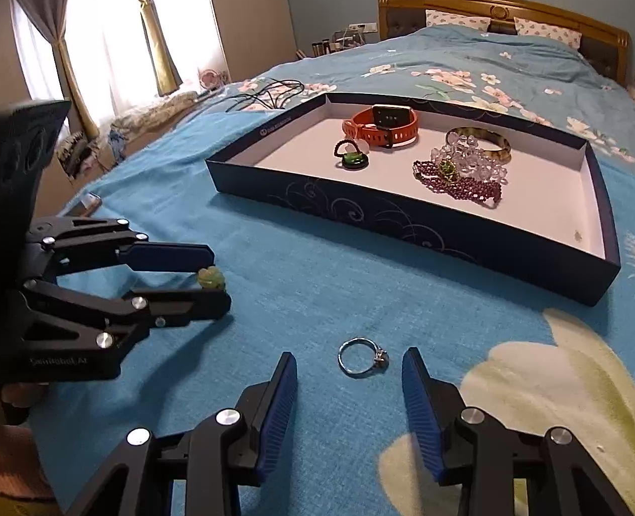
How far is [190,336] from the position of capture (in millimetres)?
155

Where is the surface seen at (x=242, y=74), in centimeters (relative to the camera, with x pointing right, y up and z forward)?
(-66.5, 156.4, 223.2)

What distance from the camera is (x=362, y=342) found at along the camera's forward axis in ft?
0.44

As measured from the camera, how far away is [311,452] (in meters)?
0.10

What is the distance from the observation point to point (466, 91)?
52.2 cm

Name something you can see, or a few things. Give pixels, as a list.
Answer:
- silver ring (362,357)

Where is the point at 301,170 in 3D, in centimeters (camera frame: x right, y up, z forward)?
(-1.4, 7.6, 26.0)

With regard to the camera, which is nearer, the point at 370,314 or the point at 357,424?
the point at 357,424

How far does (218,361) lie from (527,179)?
0.832 feet

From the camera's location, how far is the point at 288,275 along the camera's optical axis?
17.3 centimetres

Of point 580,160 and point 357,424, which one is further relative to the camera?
point 580,160

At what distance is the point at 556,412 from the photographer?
8.6cm

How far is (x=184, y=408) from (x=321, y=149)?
245 mm

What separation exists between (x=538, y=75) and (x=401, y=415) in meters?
1.47

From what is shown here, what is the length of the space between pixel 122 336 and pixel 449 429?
0.403 feet

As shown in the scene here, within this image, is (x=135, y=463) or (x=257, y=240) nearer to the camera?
(x=135, y=463)

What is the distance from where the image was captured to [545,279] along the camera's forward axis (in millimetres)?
126

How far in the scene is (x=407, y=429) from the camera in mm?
102
